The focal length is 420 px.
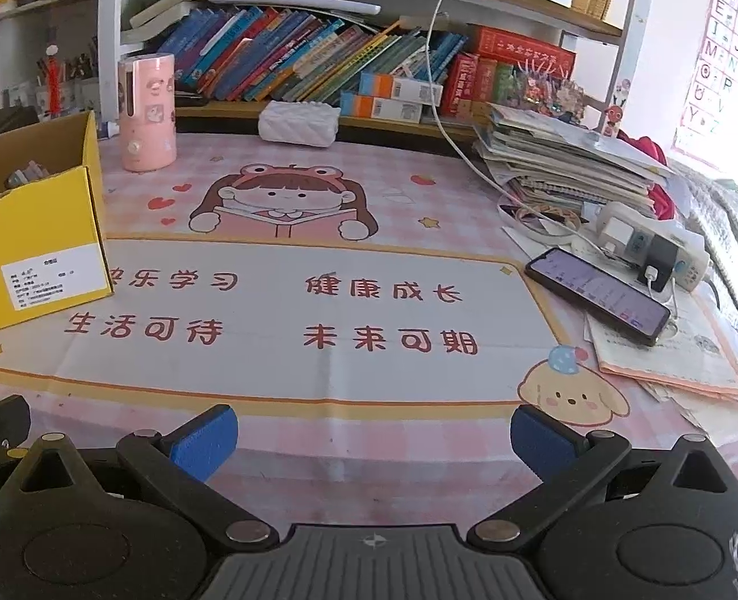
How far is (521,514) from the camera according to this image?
6.0 centimetres

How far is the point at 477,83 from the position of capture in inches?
29.73

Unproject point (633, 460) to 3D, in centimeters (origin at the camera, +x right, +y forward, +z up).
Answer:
(5.7, 7.3, -3.4)

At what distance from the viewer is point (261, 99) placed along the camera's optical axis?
0.724 metres

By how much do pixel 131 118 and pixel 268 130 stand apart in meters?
0.220

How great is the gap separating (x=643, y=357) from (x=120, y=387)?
0.427m

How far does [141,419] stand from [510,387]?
253 mm

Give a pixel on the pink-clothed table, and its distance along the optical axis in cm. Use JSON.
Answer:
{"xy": [416, 203], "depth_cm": 52.3}

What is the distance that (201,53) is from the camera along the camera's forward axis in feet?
2.134

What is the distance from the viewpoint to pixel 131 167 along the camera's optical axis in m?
0.506

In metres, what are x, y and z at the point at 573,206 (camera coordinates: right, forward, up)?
(0.300, 0.564, 0.139)

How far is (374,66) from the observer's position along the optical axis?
27.13 inches

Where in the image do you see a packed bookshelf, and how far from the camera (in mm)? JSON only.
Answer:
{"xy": [331, 61], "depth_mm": 690}

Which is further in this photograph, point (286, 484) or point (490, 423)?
point (490, 423)

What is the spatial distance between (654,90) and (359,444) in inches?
47.70

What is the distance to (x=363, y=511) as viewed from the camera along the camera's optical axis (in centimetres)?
21.8

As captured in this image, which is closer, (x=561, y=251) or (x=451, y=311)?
(x=451, y=311)

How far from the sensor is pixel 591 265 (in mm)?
430

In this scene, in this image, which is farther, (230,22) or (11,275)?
(230,22)
